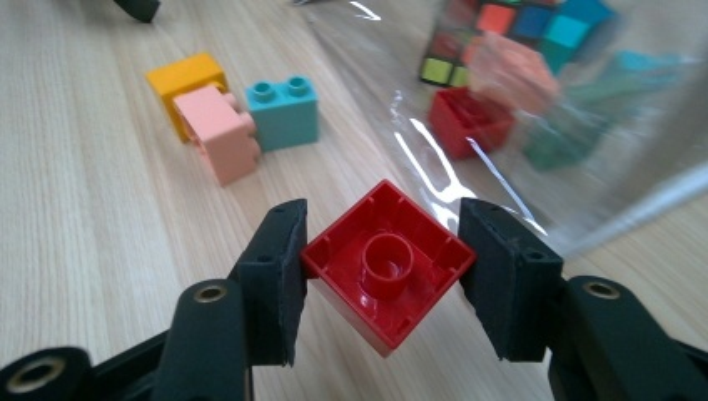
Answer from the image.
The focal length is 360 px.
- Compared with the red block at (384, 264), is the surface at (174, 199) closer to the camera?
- no
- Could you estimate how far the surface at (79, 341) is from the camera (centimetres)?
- 13.1 cm
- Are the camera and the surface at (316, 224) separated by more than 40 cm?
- no
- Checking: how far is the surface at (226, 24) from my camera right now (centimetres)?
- 24.9 cm
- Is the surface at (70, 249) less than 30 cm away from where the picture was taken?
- yes
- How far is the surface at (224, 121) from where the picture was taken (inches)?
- 6.0 in
